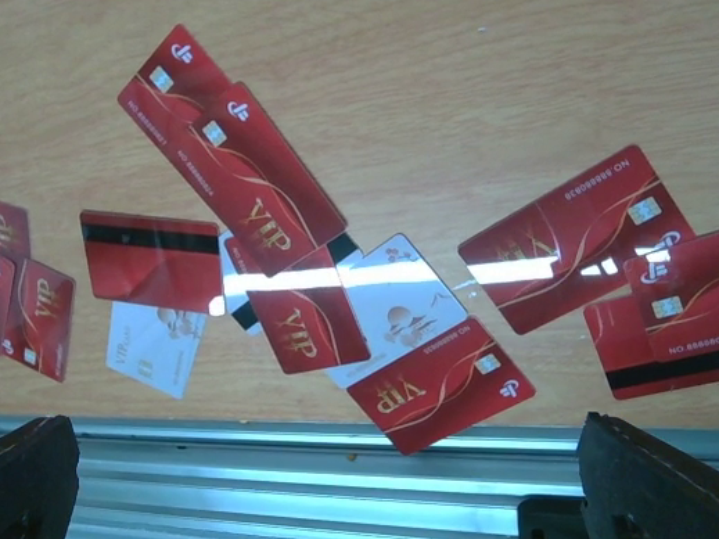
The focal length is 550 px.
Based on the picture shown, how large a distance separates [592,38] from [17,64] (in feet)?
0.891

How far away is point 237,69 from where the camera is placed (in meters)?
0.243

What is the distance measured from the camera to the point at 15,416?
38.2 centimetres

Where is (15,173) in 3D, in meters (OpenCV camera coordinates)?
(-0.195, -0.054, 0.293)

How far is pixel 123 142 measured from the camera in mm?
270

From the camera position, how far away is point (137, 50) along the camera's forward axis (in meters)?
0.249

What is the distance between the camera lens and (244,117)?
0.822 ft

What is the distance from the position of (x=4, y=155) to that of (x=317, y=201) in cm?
18.4

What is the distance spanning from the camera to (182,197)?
0.907ft

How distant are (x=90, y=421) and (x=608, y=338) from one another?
12.85 inches

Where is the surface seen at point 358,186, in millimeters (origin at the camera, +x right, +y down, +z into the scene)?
(-1, -39, 254)

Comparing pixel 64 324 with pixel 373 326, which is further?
pixel 64 324

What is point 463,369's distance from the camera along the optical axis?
283 mm

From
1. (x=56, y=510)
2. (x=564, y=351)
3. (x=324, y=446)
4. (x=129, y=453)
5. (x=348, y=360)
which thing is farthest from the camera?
(x=129, y=453)

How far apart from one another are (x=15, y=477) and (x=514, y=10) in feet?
0.713

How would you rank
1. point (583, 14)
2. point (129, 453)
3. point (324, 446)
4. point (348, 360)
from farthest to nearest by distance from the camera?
1. point (129, 453)
2. point (324, 446)
3. point (348, 360)
4. point (583, 14)

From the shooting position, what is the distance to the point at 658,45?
0.677 ft

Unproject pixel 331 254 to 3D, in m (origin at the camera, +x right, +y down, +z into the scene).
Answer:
(-0.014, -0.008, 0.271)

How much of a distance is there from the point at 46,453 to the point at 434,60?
19.9cm

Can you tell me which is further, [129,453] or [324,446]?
[129,453]

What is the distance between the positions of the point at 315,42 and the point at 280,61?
0.018 meters

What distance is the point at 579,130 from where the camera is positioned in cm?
22.4

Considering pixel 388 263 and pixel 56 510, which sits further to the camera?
pixel 388 263
